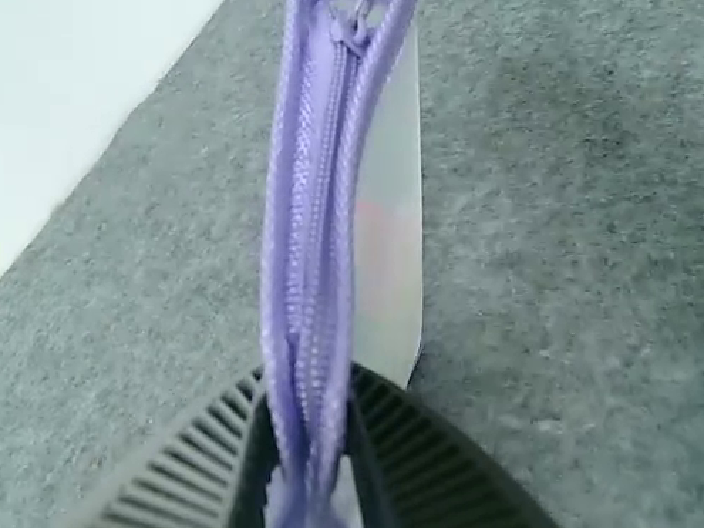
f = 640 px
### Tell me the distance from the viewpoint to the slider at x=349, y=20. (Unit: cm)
12.2 centimetres

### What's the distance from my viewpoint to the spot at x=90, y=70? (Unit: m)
0.513 metres

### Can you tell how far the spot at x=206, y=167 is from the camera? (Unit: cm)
46.6 centimetres

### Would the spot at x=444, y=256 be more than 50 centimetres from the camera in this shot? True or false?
False

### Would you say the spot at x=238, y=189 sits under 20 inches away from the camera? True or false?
True

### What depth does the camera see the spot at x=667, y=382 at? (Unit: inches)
10.7 inches

